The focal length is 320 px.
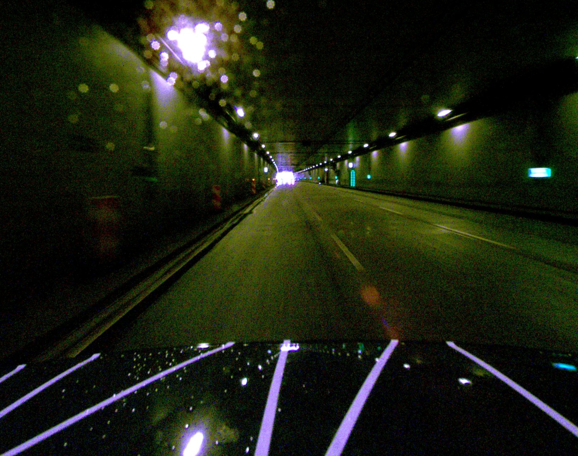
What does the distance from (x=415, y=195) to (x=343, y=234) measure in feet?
42.4

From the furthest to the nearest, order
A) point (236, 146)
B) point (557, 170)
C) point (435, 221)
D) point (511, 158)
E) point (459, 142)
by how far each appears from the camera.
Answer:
point (236, 146)
point (459, 142)
point (511, 158)
point (557, 170)
point (435, 221)

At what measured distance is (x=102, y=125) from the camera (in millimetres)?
5400

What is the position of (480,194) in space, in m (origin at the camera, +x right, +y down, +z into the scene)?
(9.31, -1.65, 15.42)

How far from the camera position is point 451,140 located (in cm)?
1755

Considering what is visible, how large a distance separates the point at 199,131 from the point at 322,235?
6.17m

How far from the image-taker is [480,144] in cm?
1493

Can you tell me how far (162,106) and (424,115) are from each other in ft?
53.9

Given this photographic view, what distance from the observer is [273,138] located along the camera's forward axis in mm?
27695

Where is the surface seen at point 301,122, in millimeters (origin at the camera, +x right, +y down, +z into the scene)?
(841, -6827, 20007)

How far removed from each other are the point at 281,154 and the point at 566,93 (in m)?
38.7

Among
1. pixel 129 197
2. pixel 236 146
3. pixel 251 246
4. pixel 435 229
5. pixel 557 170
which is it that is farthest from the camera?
pixel 236 146

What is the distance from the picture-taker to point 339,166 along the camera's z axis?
57.1 m

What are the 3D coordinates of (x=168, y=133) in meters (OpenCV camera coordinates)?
(-3.30, -2.60, 8.44)

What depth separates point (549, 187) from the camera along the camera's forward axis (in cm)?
1127

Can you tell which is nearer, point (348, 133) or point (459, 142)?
point (459, 142)

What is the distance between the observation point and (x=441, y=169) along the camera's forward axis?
19155mm

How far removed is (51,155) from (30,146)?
36cm

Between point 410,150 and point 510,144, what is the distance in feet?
36.4

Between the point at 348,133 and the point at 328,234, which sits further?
the point at 348,133

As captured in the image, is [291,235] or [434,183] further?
[434,183]

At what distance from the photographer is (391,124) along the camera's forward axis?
22.1 meters

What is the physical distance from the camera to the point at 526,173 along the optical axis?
40.2ft
